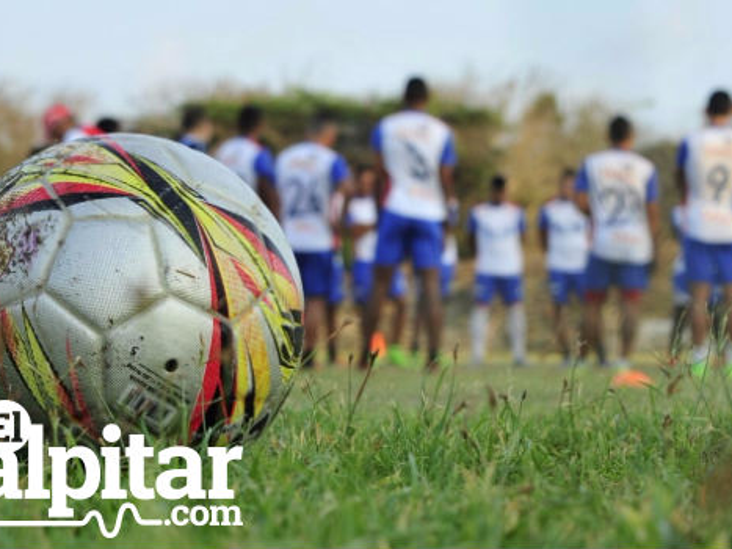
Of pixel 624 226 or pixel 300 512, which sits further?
pixel 624 226

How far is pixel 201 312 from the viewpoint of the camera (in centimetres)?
299

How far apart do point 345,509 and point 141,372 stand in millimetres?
1001

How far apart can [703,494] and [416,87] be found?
6.95 m

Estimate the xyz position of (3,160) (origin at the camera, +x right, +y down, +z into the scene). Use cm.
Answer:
(-871, -274, 2528)

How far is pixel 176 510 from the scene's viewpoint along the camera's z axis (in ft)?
7.70

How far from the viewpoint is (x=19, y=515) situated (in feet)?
7.64

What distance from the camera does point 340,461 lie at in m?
2.94

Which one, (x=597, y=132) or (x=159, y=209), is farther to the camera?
(x=597, y=132)

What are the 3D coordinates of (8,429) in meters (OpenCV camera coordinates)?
(-1.04, 0.45, 3.06)

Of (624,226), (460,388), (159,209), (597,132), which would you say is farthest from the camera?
(597,132)

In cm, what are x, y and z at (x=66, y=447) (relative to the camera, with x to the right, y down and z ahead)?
(-83, 48, 292)

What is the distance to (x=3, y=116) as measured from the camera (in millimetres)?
27069

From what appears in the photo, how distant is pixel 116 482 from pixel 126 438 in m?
0.52

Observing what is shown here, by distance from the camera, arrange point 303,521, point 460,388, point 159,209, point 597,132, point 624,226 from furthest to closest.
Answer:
point 597,132, point 624,226, point 460,388, point 159,209, point 303,521

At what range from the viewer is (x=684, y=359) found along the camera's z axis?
3.09 meters

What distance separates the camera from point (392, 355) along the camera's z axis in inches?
415

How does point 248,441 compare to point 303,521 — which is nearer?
point 303,521

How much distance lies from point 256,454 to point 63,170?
108cm

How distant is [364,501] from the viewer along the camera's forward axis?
235cm

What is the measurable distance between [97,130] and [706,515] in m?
6.38

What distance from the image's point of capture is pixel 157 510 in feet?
6.89

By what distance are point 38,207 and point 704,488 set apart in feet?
6.62
